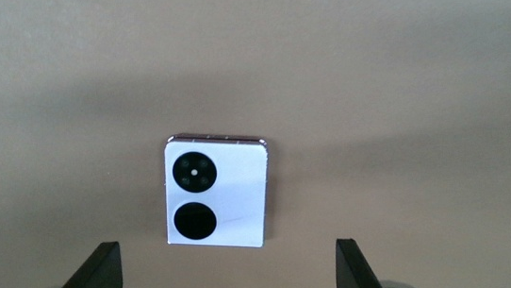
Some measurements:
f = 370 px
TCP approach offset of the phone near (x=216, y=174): 9.2 centimeters
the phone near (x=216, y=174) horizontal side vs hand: left
